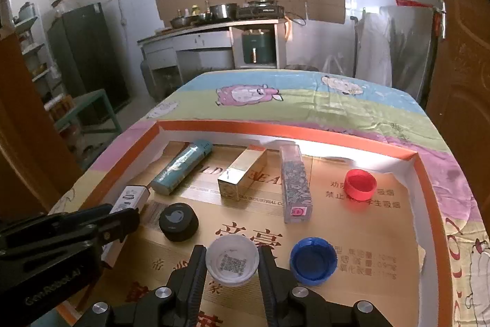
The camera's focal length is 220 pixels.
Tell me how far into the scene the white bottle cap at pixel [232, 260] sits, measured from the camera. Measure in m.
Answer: 0.123
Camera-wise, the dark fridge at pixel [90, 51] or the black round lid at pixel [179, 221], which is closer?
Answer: black round lid
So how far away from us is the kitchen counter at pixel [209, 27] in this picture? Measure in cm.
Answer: 118.1
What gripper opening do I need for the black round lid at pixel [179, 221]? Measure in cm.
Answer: 2.9
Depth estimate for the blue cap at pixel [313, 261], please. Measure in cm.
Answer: 12.6
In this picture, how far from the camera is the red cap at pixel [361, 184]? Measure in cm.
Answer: 16.3
